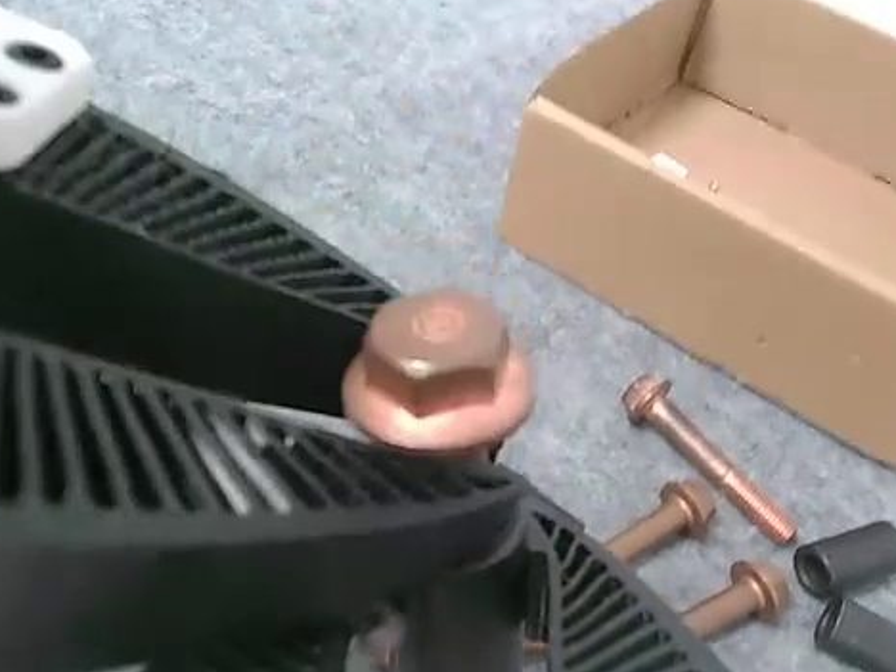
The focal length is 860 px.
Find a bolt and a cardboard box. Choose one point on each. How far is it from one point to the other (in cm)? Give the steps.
Bolt: at (648, 404), depth: about 30.6 cm
Cardboard box: at (808, 200), depth: about 42.5 cm
Difference across the image: about 13.6 cm
Depth difference = 42.5 - 30.6 = 11.9 cm
Straight-line distance = sqrt(difference across the image^2 + depth difference^2) = sqrt(13.6^2 + 11.9^2) = 18.1 cm
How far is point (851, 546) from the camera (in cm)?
28.1
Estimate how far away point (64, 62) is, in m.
0.099
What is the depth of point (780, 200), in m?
0.420
